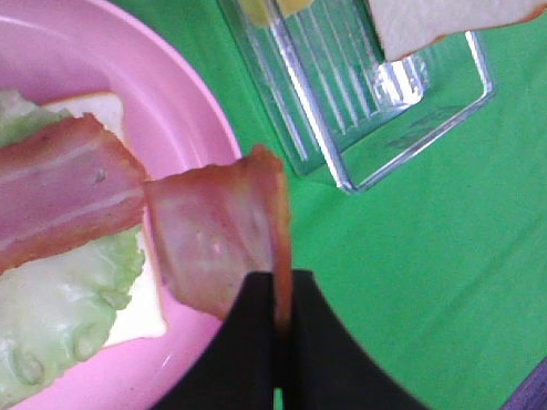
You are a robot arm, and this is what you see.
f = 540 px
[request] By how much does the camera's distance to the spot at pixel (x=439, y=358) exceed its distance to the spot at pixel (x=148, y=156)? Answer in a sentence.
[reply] With the spot at pixel (x=148, y=156) set to zero depth, the spot at pixel (x=439, y=358) sits at 13.0 centimeters.
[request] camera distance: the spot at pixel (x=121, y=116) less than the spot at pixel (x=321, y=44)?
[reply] yes
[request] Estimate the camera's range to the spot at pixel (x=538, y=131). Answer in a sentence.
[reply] The distance from the camera to the spot at pixel (x=538, y=131) is 43.7 centimeters.
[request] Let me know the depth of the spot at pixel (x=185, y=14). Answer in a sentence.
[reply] Seen from the camera, the spot at pixel (x=185, y=14) lies at a depth of 26.7 centimeters.
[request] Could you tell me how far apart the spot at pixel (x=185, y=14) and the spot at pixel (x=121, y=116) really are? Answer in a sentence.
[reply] The spot at pixel (x=185, y=14) and the spot at pixel (x=121, y=116) sit about 7.2 centimeters from each other.
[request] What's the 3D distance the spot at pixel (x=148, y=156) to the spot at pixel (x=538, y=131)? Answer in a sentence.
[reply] The spot at pixel (x=148, y=156) and the spot at pixel (x=538, y=131) are 33.2 centimeters apart.
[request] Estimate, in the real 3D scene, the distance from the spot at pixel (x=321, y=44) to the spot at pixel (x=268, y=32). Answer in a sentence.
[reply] As the crow flies, the spot at pixel (x=321, y=44) to the spot at pixel (x=268, y=32) is 4.1 centimeters.
